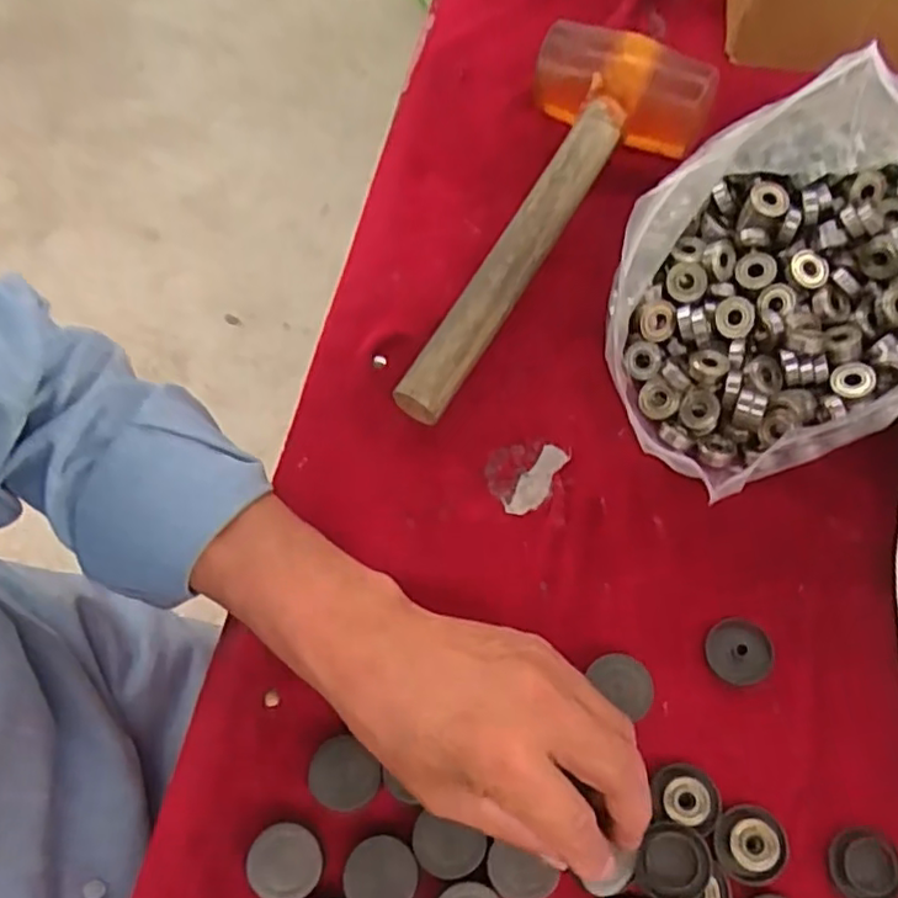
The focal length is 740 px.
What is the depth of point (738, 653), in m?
0.36
